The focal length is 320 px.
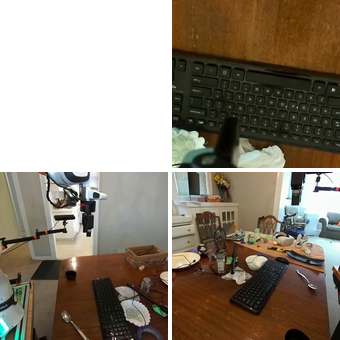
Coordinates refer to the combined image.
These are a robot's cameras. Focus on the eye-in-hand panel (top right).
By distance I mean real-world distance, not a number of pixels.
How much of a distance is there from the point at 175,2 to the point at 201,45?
0.082 meters

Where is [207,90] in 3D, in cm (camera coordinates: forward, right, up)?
(56.4, -8.5, -1.2)

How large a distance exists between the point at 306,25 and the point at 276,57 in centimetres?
7.4

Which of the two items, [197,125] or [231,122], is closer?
[231,122]

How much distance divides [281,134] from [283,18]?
203mm

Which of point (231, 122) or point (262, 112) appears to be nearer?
point (231, 122)

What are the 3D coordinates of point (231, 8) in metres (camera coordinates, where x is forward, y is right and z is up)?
(0.546, -0.040, 0.126)

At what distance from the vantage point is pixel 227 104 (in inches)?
22.34

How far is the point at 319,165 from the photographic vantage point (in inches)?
23.57

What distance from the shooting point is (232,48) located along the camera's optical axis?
0.561 m

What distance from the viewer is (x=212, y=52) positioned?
0.566 metres

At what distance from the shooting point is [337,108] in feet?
1.809

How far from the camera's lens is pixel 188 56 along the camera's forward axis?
55.9 centimetres

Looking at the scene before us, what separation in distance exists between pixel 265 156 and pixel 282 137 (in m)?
0.044

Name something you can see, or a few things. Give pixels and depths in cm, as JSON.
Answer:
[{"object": "black keyboard", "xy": [254, 100], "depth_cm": 56.3}]

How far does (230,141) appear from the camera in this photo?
0.130 meters

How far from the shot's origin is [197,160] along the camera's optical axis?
0.374 ft

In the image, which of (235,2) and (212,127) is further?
(212,127)
